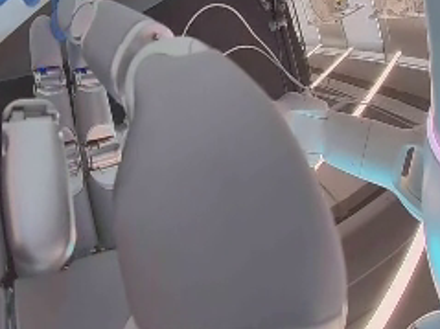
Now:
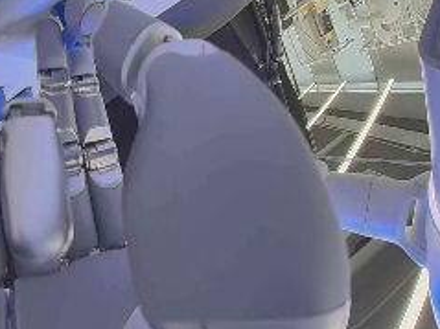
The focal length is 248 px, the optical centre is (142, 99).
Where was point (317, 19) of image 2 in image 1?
out of view
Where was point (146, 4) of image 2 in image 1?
out of view
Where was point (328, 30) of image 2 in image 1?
out of view
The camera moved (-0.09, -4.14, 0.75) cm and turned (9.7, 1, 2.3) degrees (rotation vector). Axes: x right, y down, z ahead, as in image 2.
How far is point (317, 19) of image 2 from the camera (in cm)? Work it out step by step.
Match in image 1: out of view, so can't triangulate
Depth by eye: about 263.5 cm
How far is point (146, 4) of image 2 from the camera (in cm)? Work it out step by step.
Match in image 1: out of view, so can't triangulate
Depth by eye: about 19.6 cm
